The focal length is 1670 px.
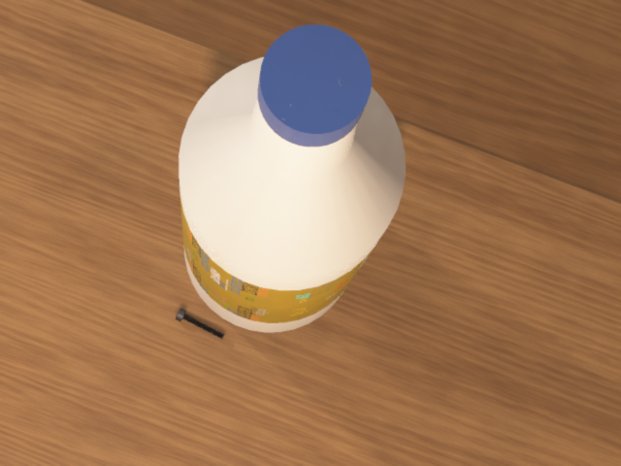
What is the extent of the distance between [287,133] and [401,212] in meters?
0.302

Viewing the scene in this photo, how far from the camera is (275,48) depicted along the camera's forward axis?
0.446m

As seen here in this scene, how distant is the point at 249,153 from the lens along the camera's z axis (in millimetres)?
509

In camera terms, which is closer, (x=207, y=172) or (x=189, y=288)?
(x=207, y=172)

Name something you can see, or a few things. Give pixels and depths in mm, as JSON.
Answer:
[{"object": "bolt", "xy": [196, 322], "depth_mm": 731}]

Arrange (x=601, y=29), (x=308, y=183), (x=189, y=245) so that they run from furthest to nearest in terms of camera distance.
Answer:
(x=601, y=29) → (x=189, y=245) → (x=308, y=183)

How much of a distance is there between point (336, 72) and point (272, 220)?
0.298ft

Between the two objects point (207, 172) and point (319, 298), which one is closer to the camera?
point (207, 172)

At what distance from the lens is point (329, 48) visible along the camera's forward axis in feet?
1.467

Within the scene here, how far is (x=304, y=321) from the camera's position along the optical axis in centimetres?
71.8

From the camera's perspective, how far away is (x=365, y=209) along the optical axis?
537 millimetres

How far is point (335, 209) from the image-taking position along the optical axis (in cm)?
52.4

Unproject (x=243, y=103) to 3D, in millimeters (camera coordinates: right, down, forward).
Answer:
(-21, -40, 520)

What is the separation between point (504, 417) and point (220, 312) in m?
0.134

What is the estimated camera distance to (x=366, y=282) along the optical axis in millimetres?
743

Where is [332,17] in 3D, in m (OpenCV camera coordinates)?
(0.022, -0.221, 1.718)

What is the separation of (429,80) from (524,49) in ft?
0.343

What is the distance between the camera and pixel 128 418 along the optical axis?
2.383 feet
